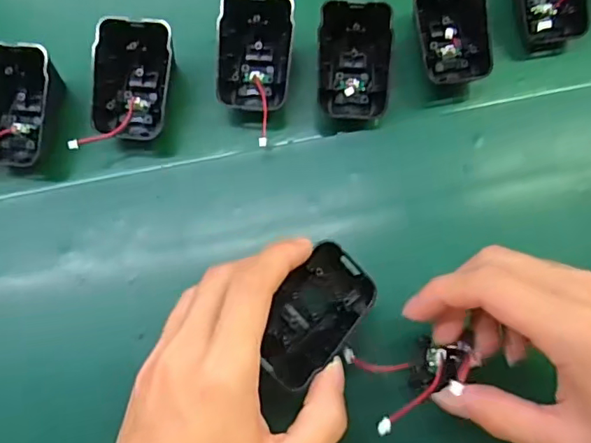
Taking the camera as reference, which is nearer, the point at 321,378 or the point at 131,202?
the point at 321,378

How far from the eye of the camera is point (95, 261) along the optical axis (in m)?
0.312

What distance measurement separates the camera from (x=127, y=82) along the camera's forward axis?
1.095ft

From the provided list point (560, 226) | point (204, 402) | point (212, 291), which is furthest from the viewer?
point (560, 226)

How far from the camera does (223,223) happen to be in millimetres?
318

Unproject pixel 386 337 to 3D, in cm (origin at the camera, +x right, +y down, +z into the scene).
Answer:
(5.1, 6.4, 30.0)

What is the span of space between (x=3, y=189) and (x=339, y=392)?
0.237 m

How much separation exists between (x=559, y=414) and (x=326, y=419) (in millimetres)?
95

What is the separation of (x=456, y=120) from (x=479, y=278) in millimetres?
142

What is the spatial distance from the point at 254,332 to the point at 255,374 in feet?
0.054

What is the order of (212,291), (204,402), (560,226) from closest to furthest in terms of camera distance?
(204,402), (212,291), (560,226)

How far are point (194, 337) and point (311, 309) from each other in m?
0.078

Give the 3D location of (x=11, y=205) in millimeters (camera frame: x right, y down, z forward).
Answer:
(-166, -9, 328)

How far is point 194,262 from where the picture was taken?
0.313 metres

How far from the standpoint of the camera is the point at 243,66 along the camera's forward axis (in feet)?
1.114

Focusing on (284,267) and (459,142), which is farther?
(459,142)

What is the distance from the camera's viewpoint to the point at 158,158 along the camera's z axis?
13.65 inches

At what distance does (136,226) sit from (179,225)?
25mm

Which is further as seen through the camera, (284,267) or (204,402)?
(284,267)

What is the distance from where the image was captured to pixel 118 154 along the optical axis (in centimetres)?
34.7

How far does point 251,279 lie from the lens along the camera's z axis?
22.8cm

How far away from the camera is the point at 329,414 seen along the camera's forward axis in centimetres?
23.9

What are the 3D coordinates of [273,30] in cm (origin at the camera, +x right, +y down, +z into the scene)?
(-1.3, -11.7, 33.0)
